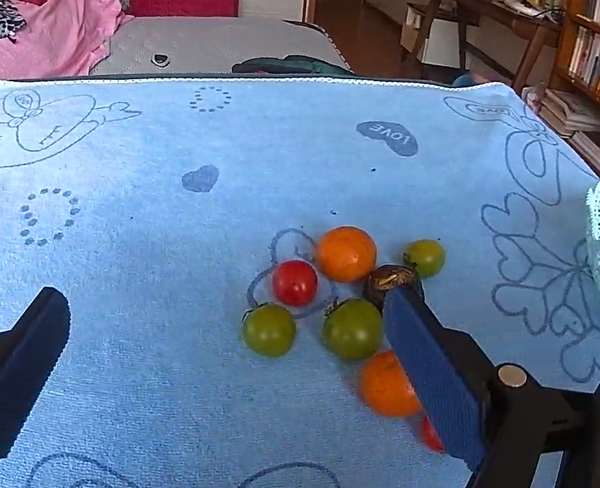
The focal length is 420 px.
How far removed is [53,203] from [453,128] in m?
0.43

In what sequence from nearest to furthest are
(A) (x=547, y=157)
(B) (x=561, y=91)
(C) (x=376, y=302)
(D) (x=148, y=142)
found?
(C) (x=376, y=302), (D) (x=148, y=142), (A) (x=547, y=157), (B) (x=561, y=91)

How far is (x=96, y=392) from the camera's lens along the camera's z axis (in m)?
0.20

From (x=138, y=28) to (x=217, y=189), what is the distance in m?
1.88

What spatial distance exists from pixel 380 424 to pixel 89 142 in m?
0.34

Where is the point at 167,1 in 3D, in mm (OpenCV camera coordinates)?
(-897, -1693, 2490)

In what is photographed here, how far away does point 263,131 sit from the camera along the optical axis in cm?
41.7

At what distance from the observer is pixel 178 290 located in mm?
257

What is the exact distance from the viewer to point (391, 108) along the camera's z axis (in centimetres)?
49.9

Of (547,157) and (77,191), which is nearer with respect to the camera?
(77,191)

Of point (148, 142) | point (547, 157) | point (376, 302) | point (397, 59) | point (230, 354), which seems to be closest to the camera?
point (230, 354)

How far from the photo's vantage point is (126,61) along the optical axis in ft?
4.58

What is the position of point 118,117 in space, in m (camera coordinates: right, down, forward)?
(-0.187, -0.129, 0.392)

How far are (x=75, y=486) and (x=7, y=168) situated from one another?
283 millimetres

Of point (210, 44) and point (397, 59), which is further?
point (397, 59)

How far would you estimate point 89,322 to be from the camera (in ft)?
0.73

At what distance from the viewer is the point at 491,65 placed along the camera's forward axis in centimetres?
227.5

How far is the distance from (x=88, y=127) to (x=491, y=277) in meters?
0.39

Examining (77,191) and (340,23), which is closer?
(77,191)

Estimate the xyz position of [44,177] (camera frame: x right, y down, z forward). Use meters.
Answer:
(-0.216, -0.051, 0.307)

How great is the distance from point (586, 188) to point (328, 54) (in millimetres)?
1506

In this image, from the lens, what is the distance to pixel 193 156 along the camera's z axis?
36.4 centimetres

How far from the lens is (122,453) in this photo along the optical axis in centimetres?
17.6
